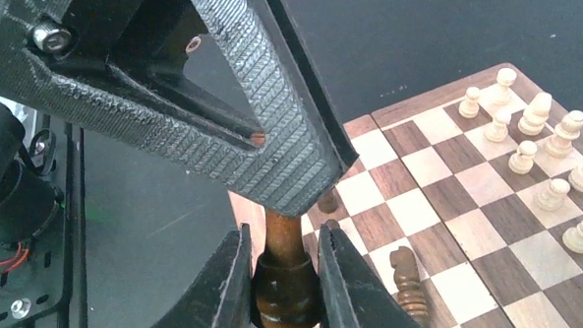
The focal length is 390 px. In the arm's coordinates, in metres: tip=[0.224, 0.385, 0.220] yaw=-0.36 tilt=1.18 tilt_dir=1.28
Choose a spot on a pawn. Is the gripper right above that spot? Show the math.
Pawn: pixel (520, 162)
Spot straight below the gripper: (284, 250)
Gap right in the image: about 0.149 m
Gap up in the image: about 0.126 m
Image right, in the arm's axes = (cos(yaw), sin(yaw)) = (cos(-0.36), sin(-0.36)) = (0.936, -0.352)
Image up, in the arm's axes = (-sin(yaw), cos(yaw)) = (0.352, 0.936)
Move = gap right * image right + gap up * image up = 0.149 * (0.936, -0.352) + 0.126 * (0.352, 0.936) = (0.184, 0.065) m
Goal = tip + move = (0.224, 0.385) + (0.184, 0.065) = (0.408, 0.450) m
Length of the move = sqrt(0.184^2 + 0.065^2) = 0.195 m
Lined up (within 0.02 m)? 0.195 >= 0.02, so no
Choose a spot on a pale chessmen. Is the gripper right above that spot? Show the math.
Pale chessmen: pixel (557, 147)
Spot straight below the gripper: (284, 250)
Gap right in the image: about 0.180 m
Gap up in the image: about 0.136 m
Image right, in the arm's axes = (cos(yaw), sin(yaw)) = (cos(-0.36), sin(-0.36)) = (0.936, -0.352)
Image up, in the arm's axes = (-sin(yaw), cos(yaw)) = (0.352, 0.936)
Move = gap right * image right + gap up * image up = 0.180 * (0.936, -0.352) + 0.136 * (0.352, 0.936) = (0.216, 0.064) m
Goal = tip + move = (0.224, 0.385) + (0.216, 0.064) = (0.440, 0.449) m
Length of the move = sqrt(0.216^2 + 0.064^2) = 0.225 m
Lined up (within 0.02 m)? 0.225 >= 0.02, so no
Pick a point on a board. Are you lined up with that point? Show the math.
Board: pixel (431, 188)
Spot straight below the gripper: (284, 250)
Gap right in the image: about 0.083 m
Gap up in the image: about 0.117 m
Image right, in the arm's axes = (cos(yaw), sin(yaw)) = (cos(-0.36), sin(-0.36)) = (0.936, -0.352)
Image up, in the arm's axes = (-sin(yaw), cos(yaw)) = (0.352, 0.936)
Move = gap right * image right + gap up * image up = 0.083 * (0.936, -0.352) + 0.117 * (0.352, 0.936) = (0.119, 0.080) m
Goal = tip + move = (0.224, 0.385) + (0.119, 0.080) = (0.343, 0.465) m
Length of the move = sqrt(0.119^2 + 0.080^2) = 0.143 m
Lined up (within 0.02 m)? 0.143 >= 0.02, so no
